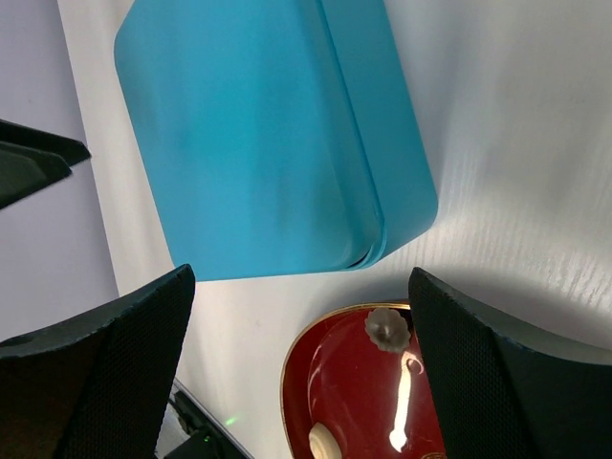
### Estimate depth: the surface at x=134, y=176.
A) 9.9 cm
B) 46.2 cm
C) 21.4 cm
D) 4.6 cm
B

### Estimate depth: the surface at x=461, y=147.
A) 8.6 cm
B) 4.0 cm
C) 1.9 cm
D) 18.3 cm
D

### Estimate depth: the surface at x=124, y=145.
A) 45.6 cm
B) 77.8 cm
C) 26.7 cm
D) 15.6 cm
A

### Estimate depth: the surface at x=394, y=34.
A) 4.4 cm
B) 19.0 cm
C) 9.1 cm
B

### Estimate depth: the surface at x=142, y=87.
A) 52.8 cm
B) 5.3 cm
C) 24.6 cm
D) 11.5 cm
C

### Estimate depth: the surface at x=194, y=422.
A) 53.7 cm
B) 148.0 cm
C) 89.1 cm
A

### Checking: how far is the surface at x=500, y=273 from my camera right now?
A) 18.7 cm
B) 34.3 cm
A

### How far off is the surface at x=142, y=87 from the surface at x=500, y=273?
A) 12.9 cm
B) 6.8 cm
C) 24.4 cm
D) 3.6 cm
C

